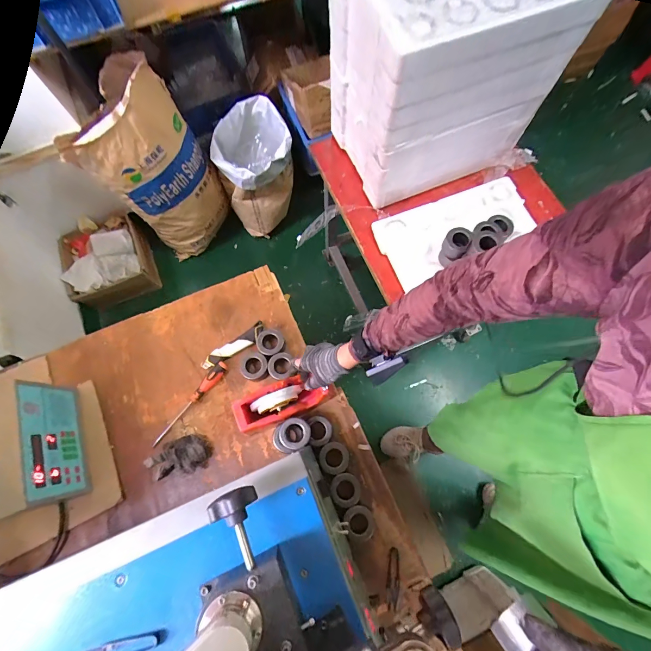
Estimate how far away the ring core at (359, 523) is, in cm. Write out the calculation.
Opposite edges: (359, 504), (359, 540)
Physical size across the line of sight ≈ 6.9 cm
Size in pixels = 540 − 504 = 36 px
Focal length ≈ 330 px
Depth = focal length × physical size ÷ size in pixels = 330 × 6.9 ÷ 36 = 63.2 cm
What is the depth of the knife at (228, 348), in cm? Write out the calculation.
Opposite edges: (202, 367), (263, 328)
Physical size across the line of sight ≈ 17.1 cm
Size in pixels = √((263 − 202)² + (367 − 328)²) = 72 px
Depth = focal length × physical size ÷ size in pixels = 330 × 17.1 ÷ 72 = 78.4 cm
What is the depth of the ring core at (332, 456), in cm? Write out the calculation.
Opposite edges: (333, 441), (333, 475)
Physical size across the line of sight ≈ 7.1 cm
Size in pixels = 475 − 441 = 34 px
Depth = focal length × physical size ÷ size in pixels = 330 × 7.1 ÷ 34 = 68.9 cm
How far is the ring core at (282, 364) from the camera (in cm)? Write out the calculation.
Opposite edges: (267, 369), (296, 369)
Physical size across the line of sight ≈ 6.7 cm
Size in pixels = 296 − 267 = 29 px
Depth = focal length × physical size ÷ size in pixels = 330 × 6.7 ÷ 29 = 76.2 cm
